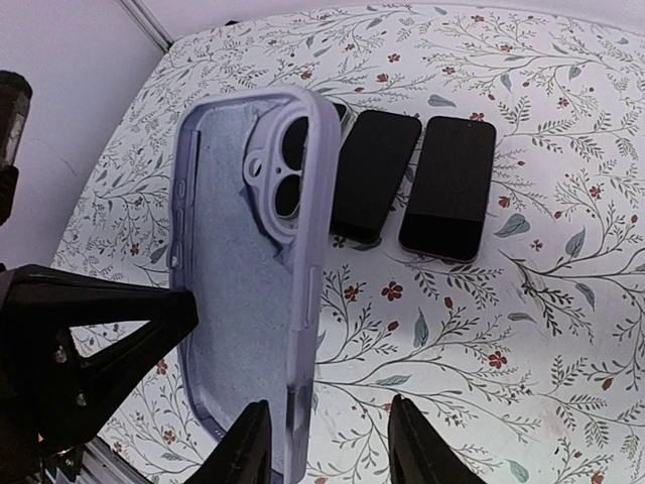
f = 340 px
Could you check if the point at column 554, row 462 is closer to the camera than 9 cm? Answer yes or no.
no

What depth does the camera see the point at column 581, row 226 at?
24.5 cm

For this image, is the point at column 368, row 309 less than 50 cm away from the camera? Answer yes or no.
yes

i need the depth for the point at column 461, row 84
33.9 cm

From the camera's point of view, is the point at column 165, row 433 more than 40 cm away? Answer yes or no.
no

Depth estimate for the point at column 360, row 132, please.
34.6 cm

